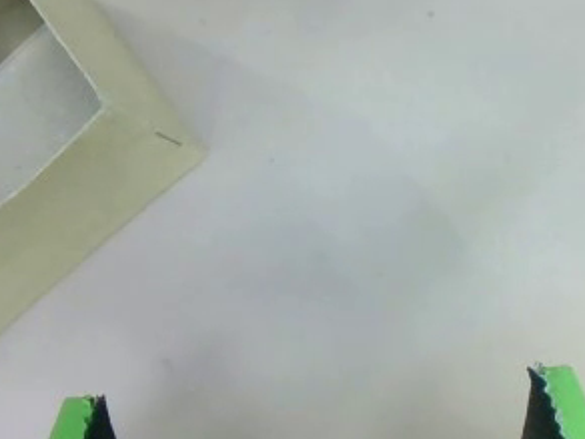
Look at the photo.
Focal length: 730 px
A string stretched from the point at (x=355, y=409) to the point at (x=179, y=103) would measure 4.9 inches.
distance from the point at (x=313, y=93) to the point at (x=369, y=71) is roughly 0.8 inches
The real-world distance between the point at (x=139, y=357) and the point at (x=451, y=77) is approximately 5.8 inches.
